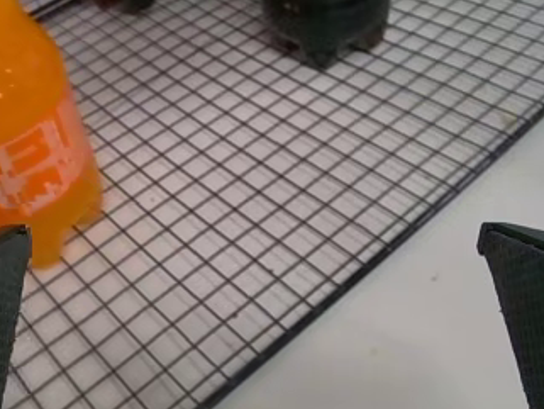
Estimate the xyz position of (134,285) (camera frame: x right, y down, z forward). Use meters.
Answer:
(-0.051, 0.030, 0.246)

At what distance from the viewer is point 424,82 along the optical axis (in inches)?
12.23

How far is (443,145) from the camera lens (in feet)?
0.921

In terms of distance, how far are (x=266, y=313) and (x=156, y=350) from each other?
0.129ft

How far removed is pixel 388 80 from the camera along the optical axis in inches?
12.34

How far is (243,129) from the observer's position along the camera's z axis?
0.985ft

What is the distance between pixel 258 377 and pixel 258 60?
0.578 feet

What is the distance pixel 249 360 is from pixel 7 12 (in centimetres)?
13.5

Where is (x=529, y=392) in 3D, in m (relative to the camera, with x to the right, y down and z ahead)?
(0.036, 0.026, 0.099)

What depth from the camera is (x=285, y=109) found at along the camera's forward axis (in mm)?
308

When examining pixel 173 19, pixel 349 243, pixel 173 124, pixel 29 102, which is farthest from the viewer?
pixel 173 19

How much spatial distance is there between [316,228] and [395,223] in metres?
0.029

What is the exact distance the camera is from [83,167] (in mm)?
245

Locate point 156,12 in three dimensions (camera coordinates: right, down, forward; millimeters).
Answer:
(-66, -110, 376)

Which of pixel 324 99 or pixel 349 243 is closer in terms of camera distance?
pixel 349 243

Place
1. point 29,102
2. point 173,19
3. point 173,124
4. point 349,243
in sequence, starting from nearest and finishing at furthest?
point 29,102 → point 349,243 → point 173,124 → point 173,19

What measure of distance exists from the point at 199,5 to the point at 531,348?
1.046 ft

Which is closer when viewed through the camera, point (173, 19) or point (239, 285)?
point (239, 285)

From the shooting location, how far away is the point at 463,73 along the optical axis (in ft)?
1.022

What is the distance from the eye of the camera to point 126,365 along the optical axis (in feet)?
0.731

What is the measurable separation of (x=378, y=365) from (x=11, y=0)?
16.1 centimetres

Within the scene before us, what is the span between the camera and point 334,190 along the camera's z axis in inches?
10.58

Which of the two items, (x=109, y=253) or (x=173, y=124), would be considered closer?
(x=109, y=253)
